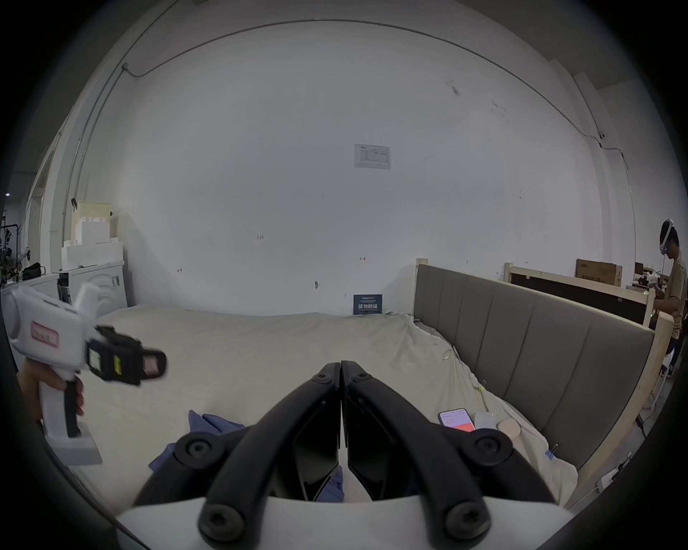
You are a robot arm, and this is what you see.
Input: Compare the depth of the surface at (417, 277) and the surface at (270, 387). Which is farther?
Output: surface at (417, 277)
